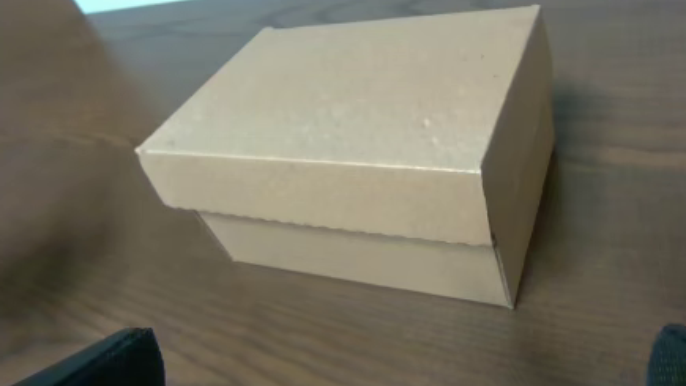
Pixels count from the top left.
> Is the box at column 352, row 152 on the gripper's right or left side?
Left
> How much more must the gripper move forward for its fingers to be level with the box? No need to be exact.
14 centimetres
